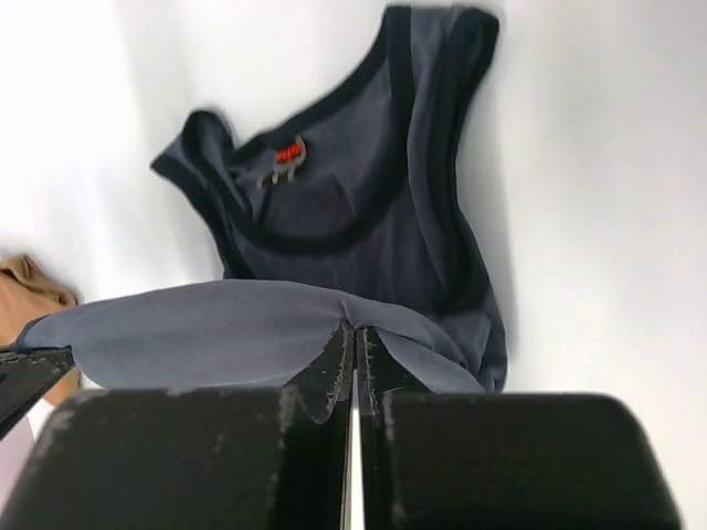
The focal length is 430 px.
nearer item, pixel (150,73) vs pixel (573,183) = pixel (573,183)
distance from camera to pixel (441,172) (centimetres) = 28
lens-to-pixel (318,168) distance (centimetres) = 32
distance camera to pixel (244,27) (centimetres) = 32
